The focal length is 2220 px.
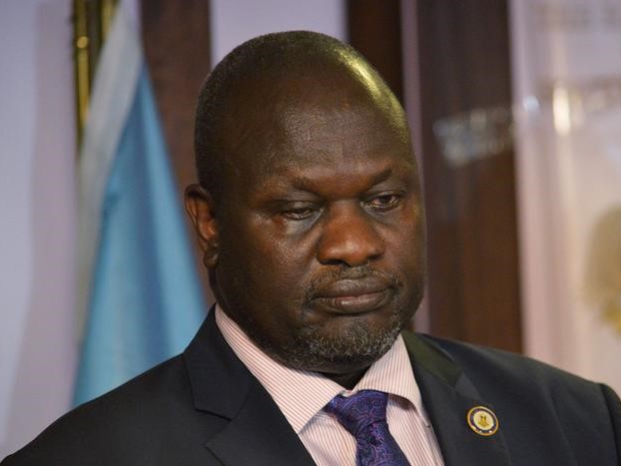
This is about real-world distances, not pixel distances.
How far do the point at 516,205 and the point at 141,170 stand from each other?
178 centimetres

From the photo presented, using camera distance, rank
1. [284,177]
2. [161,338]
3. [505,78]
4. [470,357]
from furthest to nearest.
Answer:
1. [505,78]
2. [161,338]
3. [470,357]
4. [284,177]

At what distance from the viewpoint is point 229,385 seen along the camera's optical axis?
345 centimetres

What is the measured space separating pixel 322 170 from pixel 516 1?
4.47 m

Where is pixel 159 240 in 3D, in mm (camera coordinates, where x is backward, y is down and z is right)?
(-6278, 20, -425)

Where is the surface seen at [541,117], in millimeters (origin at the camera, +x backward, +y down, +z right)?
(-7676, -398, 798)

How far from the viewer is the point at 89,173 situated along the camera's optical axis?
6.32 meters

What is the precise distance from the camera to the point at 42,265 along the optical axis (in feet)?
21.8

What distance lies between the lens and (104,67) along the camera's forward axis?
6.39 m

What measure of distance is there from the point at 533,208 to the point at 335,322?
4.47m

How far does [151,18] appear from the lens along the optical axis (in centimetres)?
704

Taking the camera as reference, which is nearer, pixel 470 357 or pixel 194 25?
pixel 470 357

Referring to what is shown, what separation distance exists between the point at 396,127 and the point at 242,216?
0.91ft

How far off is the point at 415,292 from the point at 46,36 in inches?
140

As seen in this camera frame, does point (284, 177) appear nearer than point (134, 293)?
Yes

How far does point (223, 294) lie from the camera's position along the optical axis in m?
3.58

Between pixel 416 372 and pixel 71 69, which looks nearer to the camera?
pixel 416 372

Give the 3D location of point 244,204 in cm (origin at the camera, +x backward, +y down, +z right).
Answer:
(-340, -4, -10)

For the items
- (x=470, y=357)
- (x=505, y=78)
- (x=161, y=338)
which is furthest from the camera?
(x=505, y=78)

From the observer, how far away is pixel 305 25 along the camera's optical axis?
7.48 metres

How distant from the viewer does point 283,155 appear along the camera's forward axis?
3301mm

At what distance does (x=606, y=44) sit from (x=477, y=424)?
4369mm

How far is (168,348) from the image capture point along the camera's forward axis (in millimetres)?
6235
